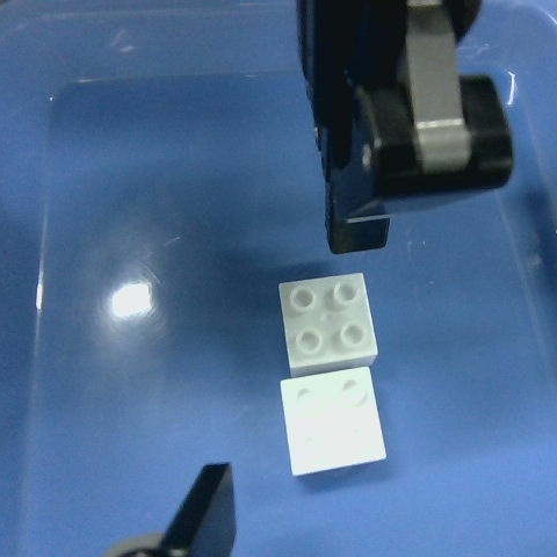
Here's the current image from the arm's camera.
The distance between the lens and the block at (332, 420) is 18.5 centimeters.
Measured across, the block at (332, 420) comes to 3.2 centimeters.
